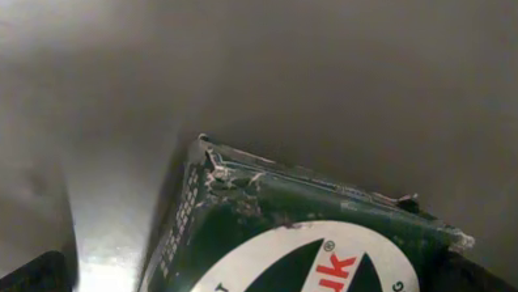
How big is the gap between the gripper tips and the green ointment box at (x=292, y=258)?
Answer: approx. 0.020m
